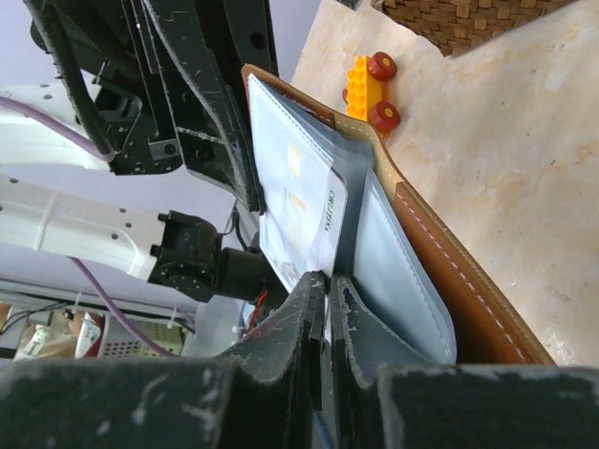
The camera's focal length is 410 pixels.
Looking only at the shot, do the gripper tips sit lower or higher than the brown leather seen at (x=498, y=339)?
higher
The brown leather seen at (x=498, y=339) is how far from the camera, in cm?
around 8.7 cm
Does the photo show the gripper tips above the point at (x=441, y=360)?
yes
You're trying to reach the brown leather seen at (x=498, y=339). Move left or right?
right
